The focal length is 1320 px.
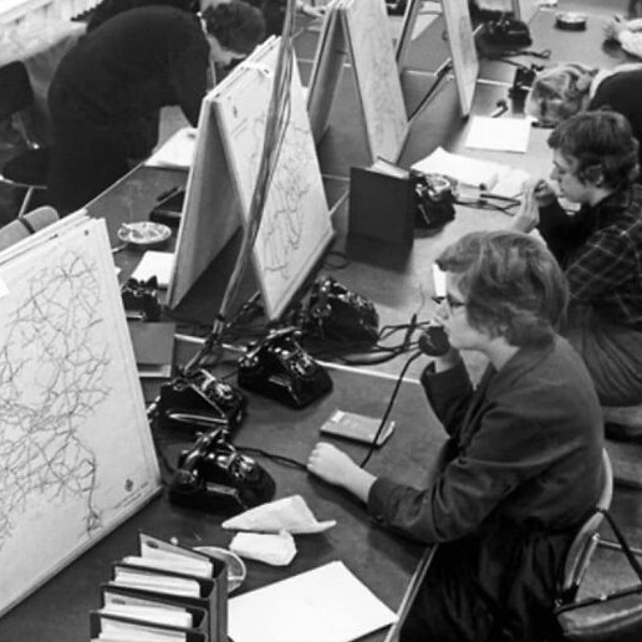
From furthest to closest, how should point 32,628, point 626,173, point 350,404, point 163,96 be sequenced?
point 163,96 → point 626,173 → point 350,404 → point 32,628

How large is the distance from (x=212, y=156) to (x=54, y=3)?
4.12 meters

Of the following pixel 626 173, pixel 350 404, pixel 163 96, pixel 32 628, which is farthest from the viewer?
pixel 163 96

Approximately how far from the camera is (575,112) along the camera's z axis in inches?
190

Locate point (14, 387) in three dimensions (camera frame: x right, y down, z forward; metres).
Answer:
(-0.52, 0.11, 2.23)

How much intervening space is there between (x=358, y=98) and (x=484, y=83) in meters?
1.42

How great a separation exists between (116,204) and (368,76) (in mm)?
944

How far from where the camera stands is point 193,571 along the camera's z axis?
6.92 ft

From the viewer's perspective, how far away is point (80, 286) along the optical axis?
2.39m

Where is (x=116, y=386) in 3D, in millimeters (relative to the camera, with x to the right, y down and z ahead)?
(-388, 124, 2495)

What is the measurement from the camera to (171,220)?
3.83 m

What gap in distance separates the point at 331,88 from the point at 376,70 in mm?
168

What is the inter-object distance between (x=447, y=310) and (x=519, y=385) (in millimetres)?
236

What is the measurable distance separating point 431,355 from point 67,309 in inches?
36.6

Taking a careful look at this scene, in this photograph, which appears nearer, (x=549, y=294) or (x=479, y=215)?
(x=549, y=294)

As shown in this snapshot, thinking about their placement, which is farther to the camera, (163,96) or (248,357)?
(163,96)

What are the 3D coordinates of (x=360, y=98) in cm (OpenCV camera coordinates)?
(12, -70, 416)

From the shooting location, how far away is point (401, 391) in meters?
3.08

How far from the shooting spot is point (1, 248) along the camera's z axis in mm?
2729

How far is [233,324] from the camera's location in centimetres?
330

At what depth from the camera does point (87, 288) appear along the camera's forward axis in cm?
241

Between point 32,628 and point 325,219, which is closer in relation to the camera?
point 32,628

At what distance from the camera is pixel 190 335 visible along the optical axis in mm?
3270
